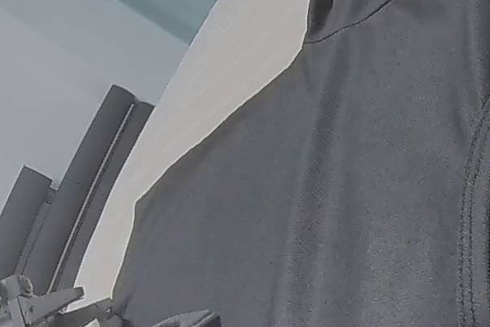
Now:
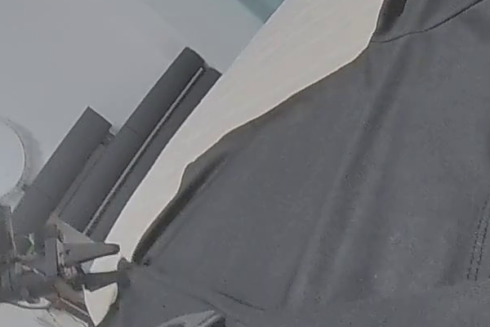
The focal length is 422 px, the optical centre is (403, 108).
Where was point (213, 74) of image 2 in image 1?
[145, 108]
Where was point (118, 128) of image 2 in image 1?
[58, 182]
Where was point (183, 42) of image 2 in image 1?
[108, 81]
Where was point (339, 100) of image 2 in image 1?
[282, 110]
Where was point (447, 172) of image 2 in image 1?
[415, 164]
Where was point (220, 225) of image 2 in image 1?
[184, 264]
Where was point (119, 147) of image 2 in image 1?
[64, 201]
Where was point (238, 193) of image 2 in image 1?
[195, 227]
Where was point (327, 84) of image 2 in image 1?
[267, 95]
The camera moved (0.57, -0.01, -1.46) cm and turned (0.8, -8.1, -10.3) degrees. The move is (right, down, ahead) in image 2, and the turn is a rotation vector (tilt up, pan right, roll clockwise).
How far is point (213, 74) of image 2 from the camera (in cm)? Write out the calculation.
Match in image 1: (145, 108)
Lens distortion: too large to triangulate
Depth: about 244.9 cm
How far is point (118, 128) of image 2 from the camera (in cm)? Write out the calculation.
Match in image 1: (58, 182)
Lens distortion: too large to triangulate
Depth: about 208.1 cm
